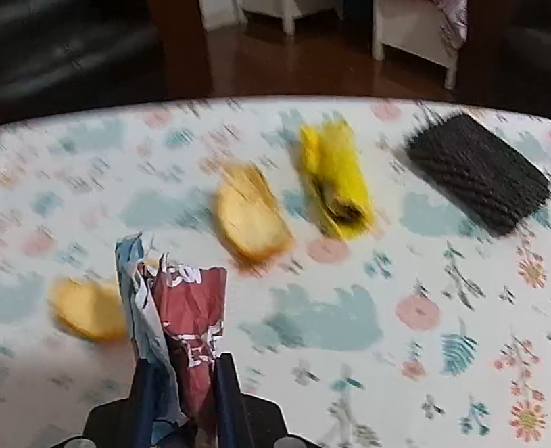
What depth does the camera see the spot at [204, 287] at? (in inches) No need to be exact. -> 5
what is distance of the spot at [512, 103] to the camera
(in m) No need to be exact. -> 1.22
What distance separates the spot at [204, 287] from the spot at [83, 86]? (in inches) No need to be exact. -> 44
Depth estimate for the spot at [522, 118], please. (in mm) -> 326
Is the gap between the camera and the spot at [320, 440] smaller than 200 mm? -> Yes.
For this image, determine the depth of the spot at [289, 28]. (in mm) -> 1952
